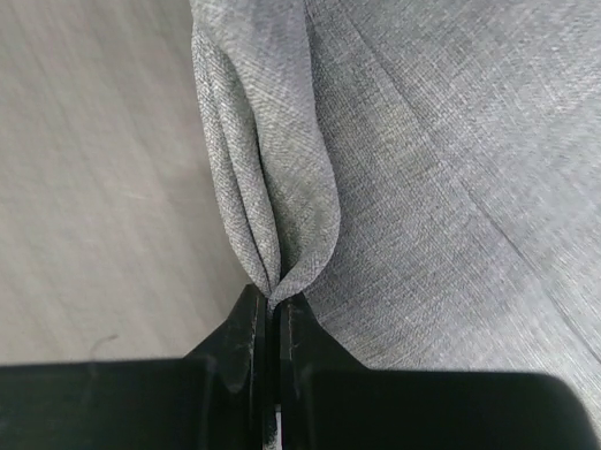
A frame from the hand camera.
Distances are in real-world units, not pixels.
Going straight from pixel (120, 251) to pixel (66, 338) covers 1.6 inches.
By my estimate, pixel (189, 175) is 5.6 inches from the camera.
From the lens, pixel (307, 326) is about 4.0 inches away.
Pixel (541, 52) and pixel (184, 284) are 5.2 inches apart.
Relative to the camera, pixel (66, 338) sits at a depth of 6.1 inches.
The distance of pixel (433, 89) from pixel (189, 175) is about 3.1 inches.
Pixel (184, 284) has a depth from the camera of 5.9 inches.
